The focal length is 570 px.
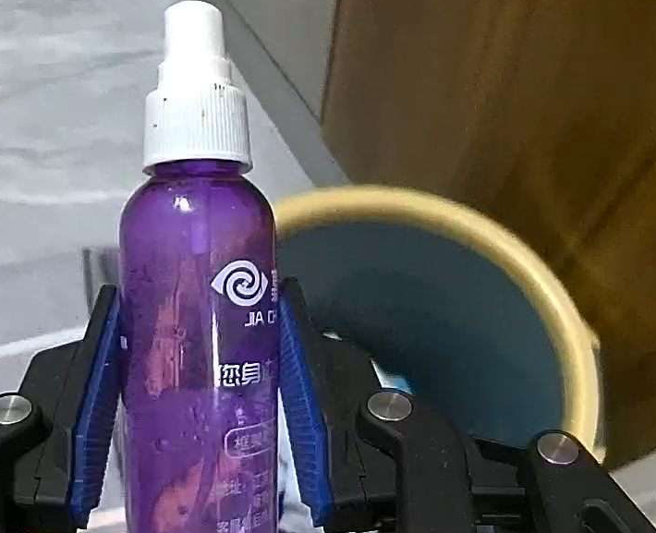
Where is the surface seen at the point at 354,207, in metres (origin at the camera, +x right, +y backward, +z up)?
(0.017, -0.369, 0.038)

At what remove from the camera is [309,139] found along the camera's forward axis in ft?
2.168

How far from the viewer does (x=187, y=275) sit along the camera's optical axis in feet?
0.329

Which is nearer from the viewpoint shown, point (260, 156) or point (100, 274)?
point (100, 274)

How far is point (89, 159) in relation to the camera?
2.236 feet

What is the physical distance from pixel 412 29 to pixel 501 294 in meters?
0.202

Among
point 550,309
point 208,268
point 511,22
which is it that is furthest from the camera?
point 550,309

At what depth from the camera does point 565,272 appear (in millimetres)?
353

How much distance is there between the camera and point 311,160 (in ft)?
2.231

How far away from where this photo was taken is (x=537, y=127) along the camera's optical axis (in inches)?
12.96

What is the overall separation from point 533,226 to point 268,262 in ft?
0.986

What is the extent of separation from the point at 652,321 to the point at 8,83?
860 millimetres

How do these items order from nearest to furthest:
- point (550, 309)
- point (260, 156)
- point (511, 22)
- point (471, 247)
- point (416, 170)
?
point (511, 22) → point (550, 309) → point (471, 247) → point (416, 170) → point (260, 156)

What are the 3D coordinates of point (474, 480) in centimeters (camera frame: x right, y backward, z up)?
(2.2, -7.8, -3.2)

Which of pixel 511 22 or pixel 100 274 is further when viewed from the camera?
pixel 100 274

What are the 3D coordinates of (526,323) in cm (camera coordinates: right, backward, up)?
(13.0, -35.7, -4.1)

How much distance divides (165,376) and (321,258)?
297 millimetres

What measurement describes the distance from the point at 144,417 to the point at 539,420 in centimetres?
29.6

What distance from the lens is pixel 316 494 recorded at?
77 millimetres

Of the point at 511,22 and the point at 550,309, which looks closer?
the point at 511,22

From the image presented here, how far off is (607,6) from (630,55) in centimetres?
2.7

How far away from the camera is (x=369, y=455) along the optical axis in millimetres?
79

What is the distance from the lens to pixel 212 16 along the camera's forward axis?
110 millimetres
